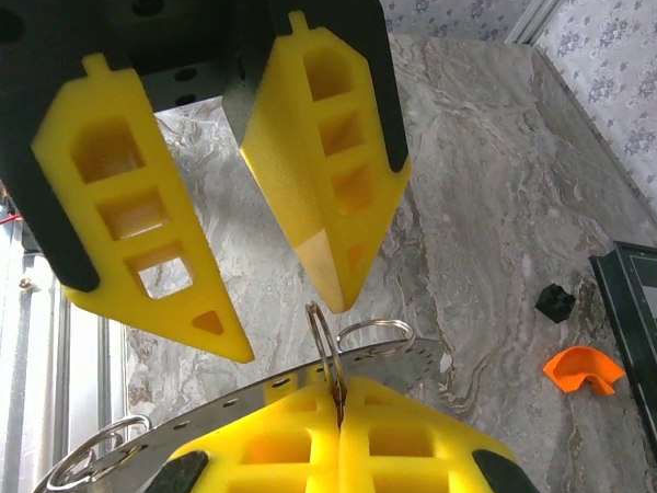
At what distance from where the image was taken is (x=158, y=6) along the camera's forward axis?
0.09 meters

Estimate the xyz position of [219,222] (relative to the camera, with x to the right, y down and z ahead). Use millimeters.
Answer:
(-113, -24, 446)

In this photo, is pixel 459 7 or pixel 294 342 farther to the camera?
pixel 459 7

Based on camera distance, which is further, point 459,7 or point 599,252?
point 459,7

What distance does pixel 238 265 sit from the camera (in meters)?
0.43

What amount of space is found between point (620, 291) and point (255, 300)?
0.43 metres

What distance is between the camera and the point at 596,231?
0.58m

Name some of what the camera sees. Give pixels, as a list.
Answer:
- band (410, 362)
- small split ring (321, 329)

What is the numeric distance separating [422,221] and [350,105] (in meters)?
0.43

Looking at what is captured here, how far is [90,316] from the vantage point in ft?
1.23

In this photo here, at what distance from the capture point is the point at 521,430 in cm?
41.3

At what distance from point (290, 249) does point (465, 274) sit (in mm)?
203

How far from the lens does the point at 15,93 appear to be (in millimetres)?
68

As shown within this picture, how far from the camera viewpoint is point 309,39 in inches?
3.45

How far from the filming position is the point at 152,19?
93 mm

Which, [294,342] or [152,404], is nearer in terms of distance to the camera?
[152,404]

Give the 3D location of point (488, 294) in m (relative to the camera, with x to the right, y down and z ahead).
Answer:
(0.182, 0.054, 0.483)

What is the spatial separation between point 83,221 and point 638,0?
33.34 inches
